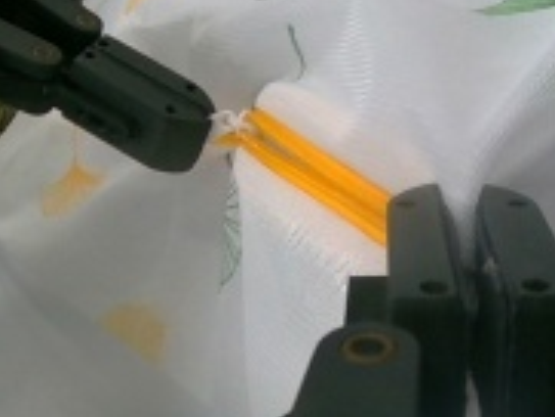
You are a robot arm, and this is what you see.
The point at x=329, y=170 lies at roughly sixteen centimetres from the camera.
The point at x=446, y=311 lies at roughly eight centimetres from the camera.
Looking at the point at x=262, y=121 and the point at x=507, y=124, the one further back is the point at x=262, y=121.
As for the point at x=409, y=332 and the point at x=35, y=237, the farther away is the point at x=35, y=237.
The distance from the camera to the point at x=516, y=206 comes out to ten centimetres.
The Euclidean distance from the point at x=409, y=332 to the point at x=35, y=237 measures twenty-nine centimetres.
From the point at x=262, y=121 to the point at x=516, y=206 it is ten centimetres.
